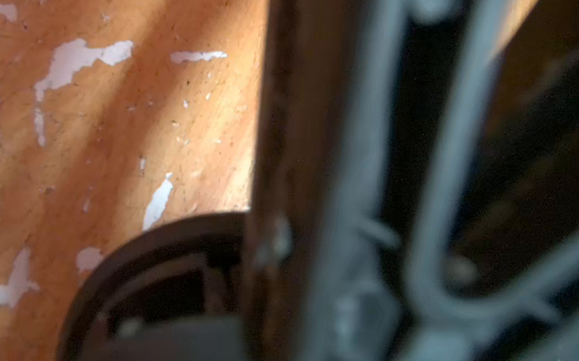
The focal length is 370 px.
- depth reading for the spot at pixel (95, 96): 0.102 meters
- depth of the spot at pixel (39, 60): 0.095 meters
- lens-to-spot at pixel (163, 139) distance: 0.110 meters
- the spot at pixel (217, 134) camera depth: 0.118 meters
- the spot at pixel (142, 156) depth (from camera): 0.106 meters
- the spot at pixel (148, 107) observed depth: 0.109 meters
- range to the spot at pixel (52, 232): 0.093 meters
